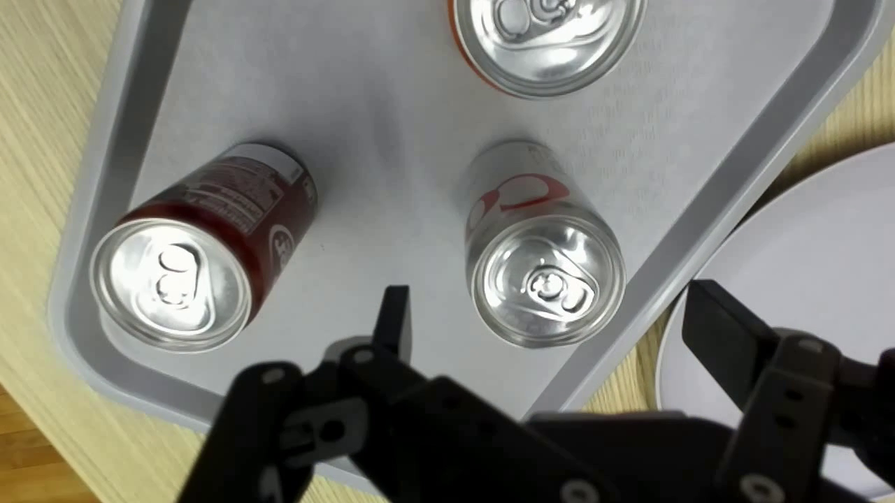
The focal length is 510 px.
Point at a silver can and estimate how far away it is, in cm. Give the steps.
Position in the image: (545, 264)
Endpoints: (466, 255), (611, 231)
Size in pixels = √((611 - 466)² + (255 - 231)²) = 147 px
Real size ≈ 5.0 cm
Depth = focal length × real size / size in pixels = 510 × 5.0 / 147 = 17.3 cm
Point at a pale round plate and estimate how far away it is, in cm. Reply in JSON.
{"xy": [803, 263], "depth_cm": 29.3}
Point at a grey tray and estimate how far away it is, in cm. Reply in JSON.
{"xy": [340, 79], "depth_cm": 24.9}
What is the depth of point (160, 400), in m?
0.313
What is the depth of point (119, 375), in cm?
31.0
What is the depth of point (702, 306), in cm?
14.7
